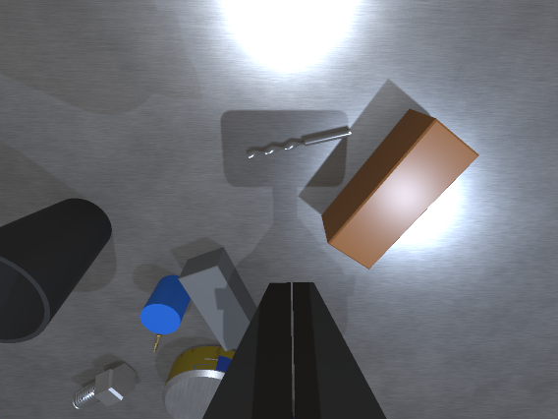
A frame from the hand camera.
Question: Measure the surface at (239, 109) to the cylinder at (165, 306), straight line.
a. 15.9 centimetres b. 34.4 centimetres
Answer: a

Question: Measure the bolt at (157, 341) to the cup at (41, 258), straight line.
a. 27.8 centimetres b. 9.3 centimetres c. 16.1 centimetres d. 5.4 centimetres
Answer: c

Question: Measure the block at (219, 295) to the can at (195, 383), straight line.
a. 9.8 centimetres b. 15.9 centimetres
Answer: a

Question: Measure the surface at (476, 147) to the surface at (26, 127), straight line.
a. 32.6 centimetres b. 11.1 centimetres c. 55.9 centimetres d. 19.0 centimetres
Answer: a

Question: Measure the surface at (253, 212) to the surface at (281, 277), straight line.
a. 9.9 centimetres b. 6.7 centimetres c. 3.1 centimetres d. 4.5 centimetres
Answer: b

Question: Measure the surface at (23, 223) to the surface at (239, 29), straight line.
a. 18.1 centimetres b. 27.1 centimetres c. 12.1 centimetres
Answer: a

